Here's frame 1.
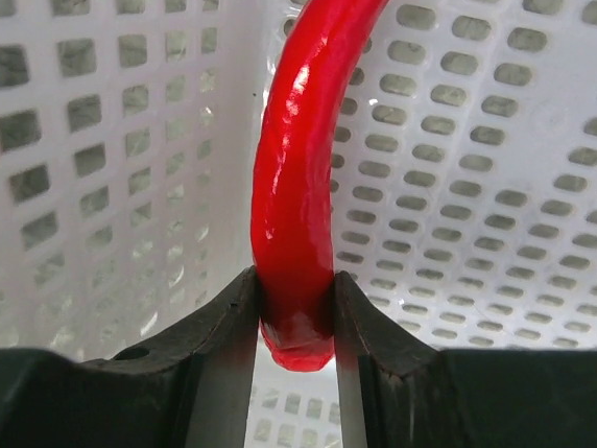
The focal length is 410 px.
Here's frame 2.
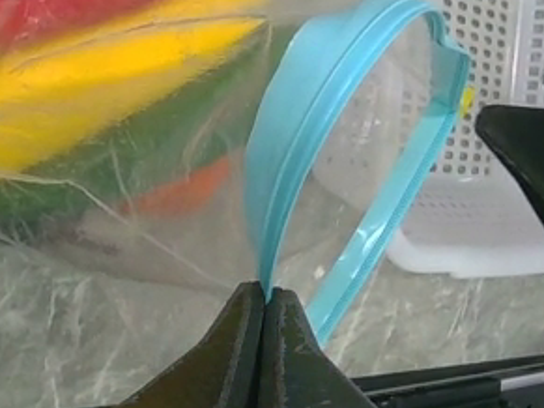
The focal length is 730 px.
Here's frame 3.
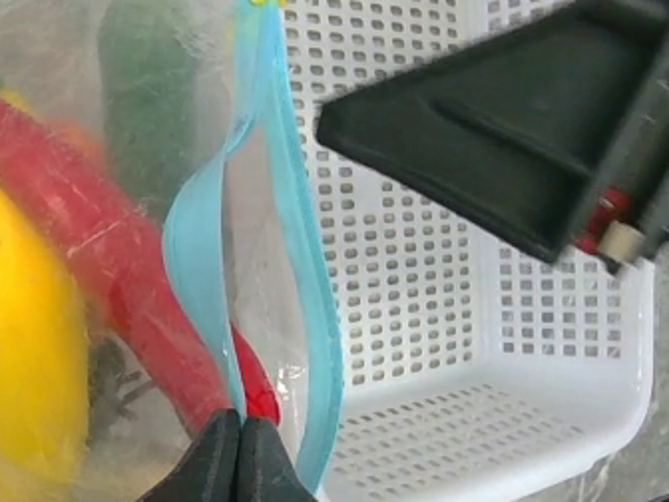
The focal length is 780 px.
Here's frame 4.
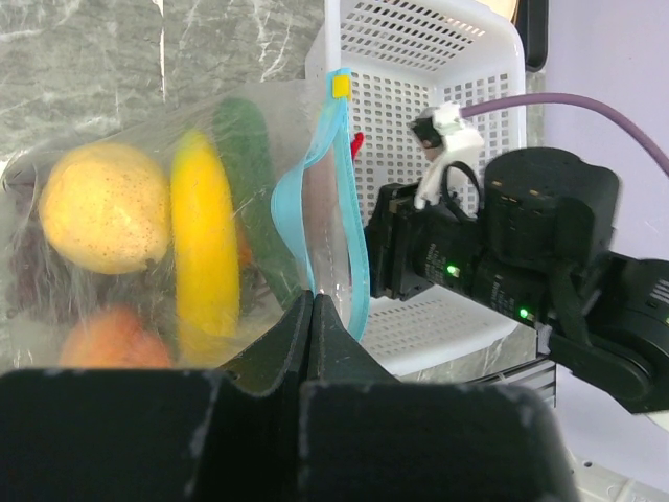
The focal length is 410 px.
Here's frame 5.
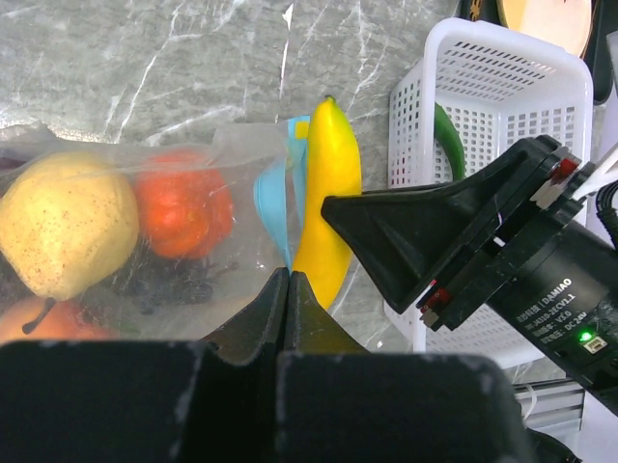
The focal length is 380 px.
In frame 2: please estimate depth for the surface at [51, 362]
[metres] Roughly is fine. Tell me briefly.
0.37m, roughly.
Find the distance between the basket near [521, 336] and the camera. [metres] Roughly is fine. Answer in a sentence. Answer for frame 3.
It's 0.52m away.
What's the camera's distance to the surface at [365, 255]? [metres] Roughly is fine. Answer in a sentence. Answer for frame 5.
The camera is 0.22m from the surface at [365, 255].
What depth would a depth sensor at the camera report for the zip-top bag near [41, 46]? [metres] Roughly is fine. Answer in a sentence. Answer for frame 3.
I'd say 0.36m.
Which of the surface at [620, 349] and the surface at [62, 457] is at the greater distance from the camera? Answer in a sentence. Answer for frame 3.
The surface at [620, 349] is further.
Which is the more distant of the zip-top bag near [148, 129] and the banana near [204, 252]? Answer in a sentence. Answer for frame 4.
The zip-top bag is deeper.
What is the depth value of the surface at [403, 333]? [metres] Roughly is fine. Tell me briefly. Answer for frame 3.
0.49m, roughly.
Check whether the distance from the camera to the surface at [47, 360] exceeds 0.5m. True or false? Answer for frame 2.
false
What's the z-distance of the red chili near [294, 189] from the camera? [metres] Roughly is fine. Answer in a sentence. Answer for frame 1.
Its depth is about 0.11m.
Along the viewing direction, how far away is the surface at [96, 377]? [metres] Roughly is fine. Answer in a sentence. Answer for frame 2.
It's 0.39m away.
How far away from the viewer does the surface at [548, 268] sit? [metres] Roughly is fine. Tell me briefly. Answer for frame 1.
Roughly 0.15m from the viewpoint.
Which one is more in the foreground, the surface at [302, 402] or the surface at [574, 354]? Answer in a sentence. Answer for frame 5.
The surface at [302, 402] is nearer.
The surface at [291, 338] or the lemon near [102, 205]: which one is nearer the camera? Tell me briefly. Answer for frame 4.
the surface at [291, 338]
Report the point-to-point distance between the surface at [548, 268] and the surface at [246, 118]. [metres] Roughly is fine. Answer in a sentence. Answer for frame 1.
It comes to 0.12m.
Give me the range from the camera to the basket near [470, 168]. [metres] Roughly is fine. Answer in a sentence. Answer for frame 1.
The depth is 0.13m.
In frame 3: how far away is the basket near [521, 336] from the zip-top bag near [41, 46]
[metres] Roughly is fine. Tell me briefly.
Close to 0.34m.
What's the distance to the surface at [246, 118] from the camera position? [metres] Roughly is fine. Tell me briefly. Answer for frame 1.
Depth: 0.13m.
